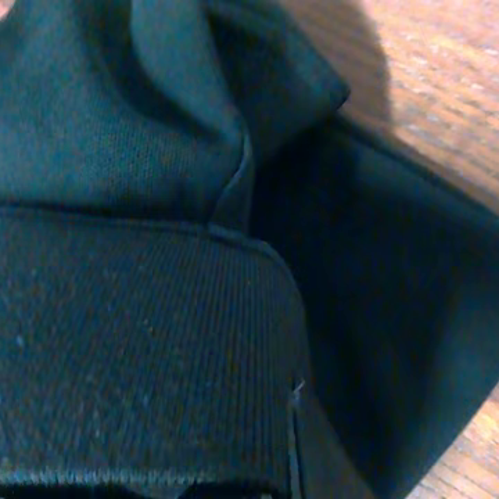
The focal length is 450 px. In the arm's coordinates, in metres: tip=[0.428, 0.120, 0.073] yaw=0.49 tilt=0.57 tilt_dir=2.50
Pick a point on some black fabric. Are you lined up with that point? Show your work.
Black fabric: at (136, 158)
Where the gripper would land: (337, 354)
Gap right in the image ≈ -0.040 m
Gap up in the image ≈ 0.060 m
Image right, in the arm's axes = (cos(yaw), sin(yaw)) = (cos(0.49), sin(0.49)) = (0.882, 0.471)
Image up, in the arm's axes = (-sin(yaw), cos(yaw)) = (-0.471, 0.882)
Move = gap right · image right + gap up · image up = -0.040 · (0.882, 0.471) + 0.060 · (-0.471, 0.882) = (-0.064, 0.034) m
Goal = tip + move = (0.428, 0.120) + (-0.064, 0.034) = (0.364, 0.154) m
Length of the move = √((-0.064)² + 0.034²) = 0.072 m
Lined up (within 0.02 m)? 0.072 ≥ 0.02, so no
